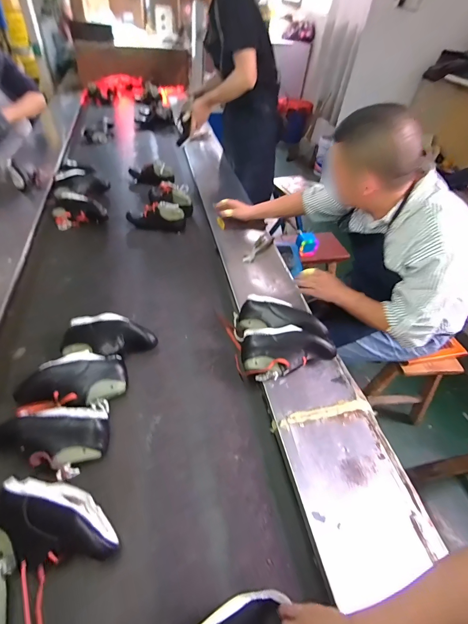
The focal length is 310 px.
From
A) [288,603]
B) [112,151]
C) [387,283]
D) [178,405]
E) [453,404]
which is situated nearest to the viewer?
[288,603]

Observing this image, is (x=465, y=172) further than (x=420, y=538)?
Yes

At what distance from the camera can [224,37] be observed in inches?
48.05

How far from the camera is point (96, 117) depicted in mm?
1988

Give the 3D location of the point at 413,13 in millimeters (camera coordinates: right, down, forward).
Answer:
(974, -1632, 1628)

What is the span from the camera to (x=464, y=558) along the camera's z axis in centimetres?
37.6

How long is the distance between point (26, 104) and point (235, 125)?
3.528 ft

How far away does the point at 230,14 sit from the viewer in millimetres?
1151

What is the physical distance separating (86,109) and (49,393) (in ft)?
7.868

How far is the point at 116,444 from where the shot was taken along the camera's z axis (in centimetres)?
70.4

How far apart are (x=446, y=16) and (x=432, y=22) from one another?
6.1cm

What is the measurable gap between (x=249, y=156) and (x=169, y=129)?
911mm

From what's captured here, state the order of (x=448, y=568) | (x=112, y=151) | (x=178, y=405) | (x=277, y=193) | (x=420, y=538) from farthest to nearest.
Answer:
(x=277, y=193), (x=112, y=151), (x=178, y=405), (x=420, y=538), (x=448, y=568)

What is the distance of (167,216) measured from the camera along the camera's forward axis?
3.948 feet

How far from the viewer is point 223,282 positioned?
1099 mm

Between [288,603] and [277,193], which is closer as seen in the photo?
[288,603]

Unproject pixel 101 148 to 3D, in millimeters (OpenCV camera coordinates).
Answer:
(-790, -972, 1767)

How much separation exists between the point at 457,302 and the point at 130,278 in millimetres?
1044

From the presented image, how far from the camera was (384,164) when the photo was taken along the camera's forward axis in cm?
69.5

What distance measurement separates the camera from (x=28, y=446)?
0.635 meters

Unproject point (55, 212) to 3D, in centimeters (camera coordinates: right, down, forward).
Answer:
(-74.5, -41.8, 124.8)

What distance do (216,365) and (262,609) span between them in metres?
0.477

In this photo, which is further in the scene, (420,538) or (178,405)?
(178,405)
